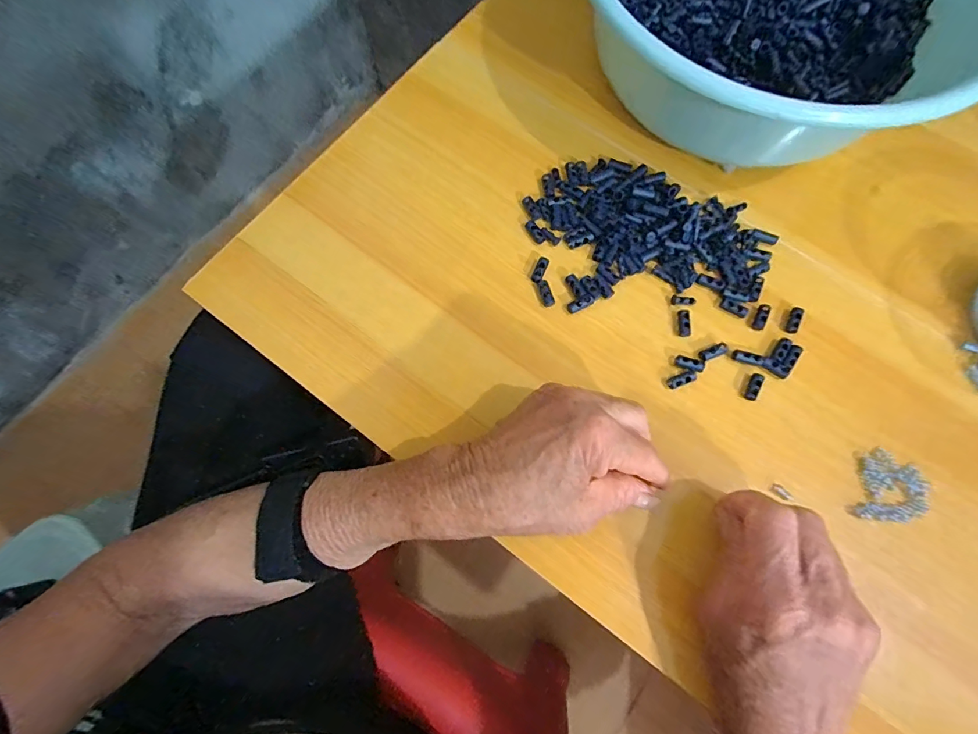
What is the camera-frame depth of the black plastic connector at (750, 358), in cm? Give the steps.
Opposite edges: (731, 354), (764, 362)
Physical size across the view ≈ 2.4 cm
Size in pixels = √((764 - 731)² + (362 - 354)²) = 34 px
Focal length ≈ 440 px
Distance from the camera = focal length × physical size / size in pixels = 440 × 2.4 / 34 = 31.1 cm
